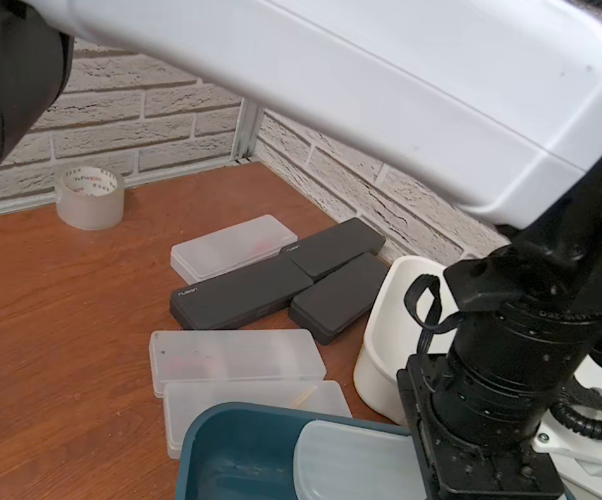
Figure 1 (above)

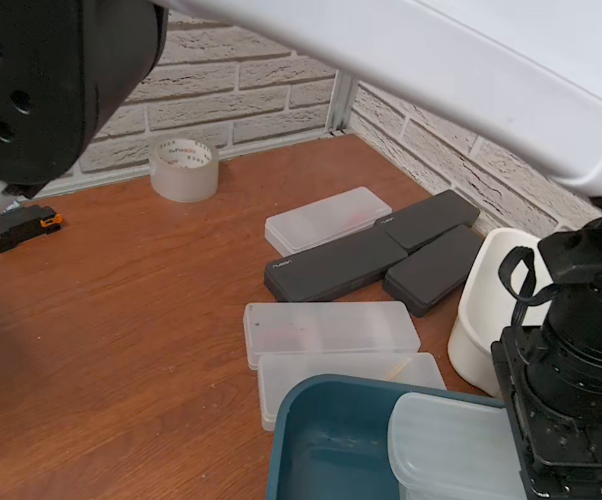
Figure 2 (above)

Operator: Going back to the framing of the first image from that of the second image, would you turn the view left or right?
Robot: right
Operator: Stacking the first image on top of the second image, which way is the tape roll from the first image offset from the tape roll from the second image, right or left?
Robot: left
